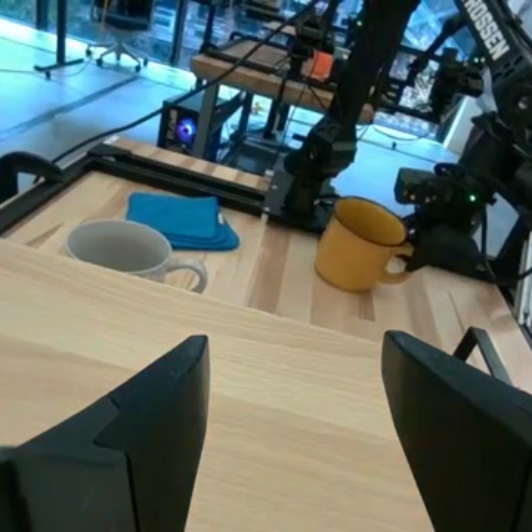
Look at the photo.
Q: As the camera sees it, on which side, left or right, is the white mug at pixel (118, 244) free to be touched without a sideways swipe also catching the glossy yellow-orange mug at pixel (349, 256)?
A: left
Q: Which sideways nudge to the white mug at pixel (118, 244) is the risky one with the glossy yellow-orange mug at pixel (349, 256) nearby, right or left from the camera's view?
A: right
